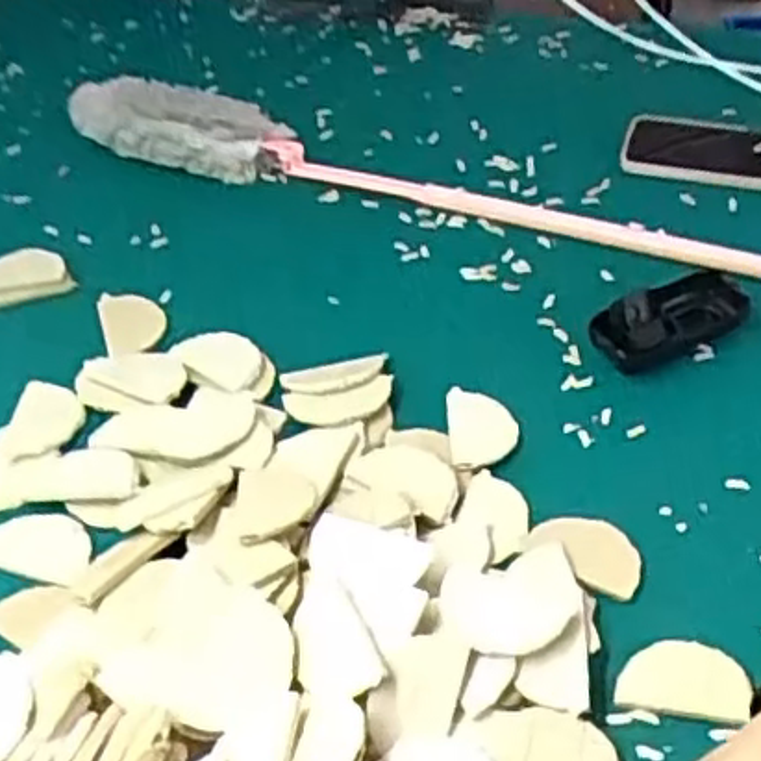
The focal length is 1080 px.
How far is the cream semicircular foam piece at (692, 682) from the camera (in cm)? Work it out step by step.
Endpoints: (618, 673), (753, 696)
Actual size ≈ 7.1 cm
Apparent size = √((753 - 618)² + (696 - 673)²) = 137 px
Depth = focal length × actual size / apparent size = 1080 × 7.1 / 137 = 56.0 cm
